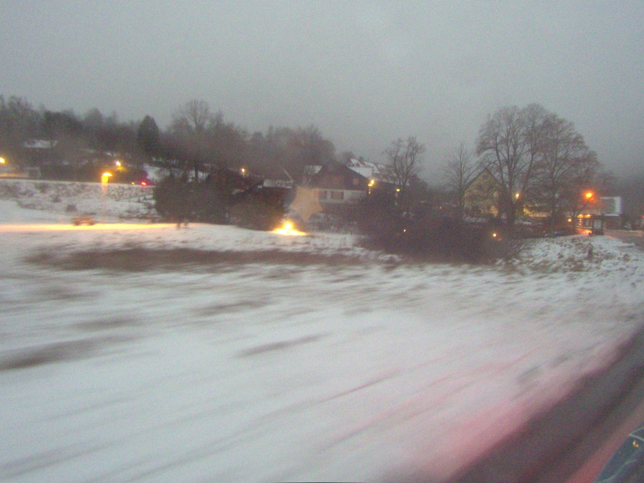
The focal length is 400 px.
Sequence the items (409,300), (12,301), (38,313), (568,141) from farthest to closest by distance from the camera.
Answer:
1. (568,141)
2. (409,300)
3. (12,301)
4. (38,313)

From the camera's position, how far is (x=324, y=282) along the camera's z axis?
10.3 m

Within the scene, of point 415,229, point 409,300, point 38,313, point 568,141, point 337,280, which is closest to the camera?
point 38,313

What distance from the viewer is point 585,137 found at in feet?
178

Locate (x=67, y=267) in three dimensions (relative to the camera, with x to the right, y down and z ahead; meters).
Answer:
(-8.77, 0.86, 13.78)

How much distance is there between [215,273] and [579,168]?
63960 mm

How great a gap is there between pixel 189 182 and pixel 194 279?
47.2 metres

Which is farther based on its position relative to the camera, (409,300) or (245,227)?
(245,227)

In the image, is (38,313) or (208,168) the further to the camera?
(208,168)

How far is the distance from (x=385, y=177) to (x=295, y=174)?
21.7m

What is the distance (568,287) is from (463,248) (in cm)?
1794

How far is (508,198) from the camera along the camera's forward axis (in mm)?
74813

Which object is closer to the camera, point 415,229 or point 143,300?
point 143,300

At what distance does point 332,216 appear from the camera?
198 ft

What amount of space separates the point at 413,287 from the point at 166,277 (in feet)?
21.7

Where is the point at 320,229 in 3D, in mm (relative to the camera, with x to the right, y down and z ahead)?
(-220, -1663, 58540)

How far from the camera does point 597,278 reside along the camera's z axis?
44.2 ft

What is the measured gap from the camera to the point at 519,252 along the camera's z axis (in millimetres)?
31609

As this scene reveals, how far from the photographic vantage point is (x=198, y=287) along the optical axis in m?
8.70

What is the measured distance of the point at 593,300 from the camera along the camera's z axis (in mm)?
9326

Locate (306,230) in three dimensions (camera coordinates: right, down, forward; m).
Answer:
(-2.22, -1.46, 56.08)

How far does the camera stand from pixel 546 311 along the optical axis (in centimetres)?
795

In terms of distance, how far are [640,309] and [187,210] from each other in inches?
2026
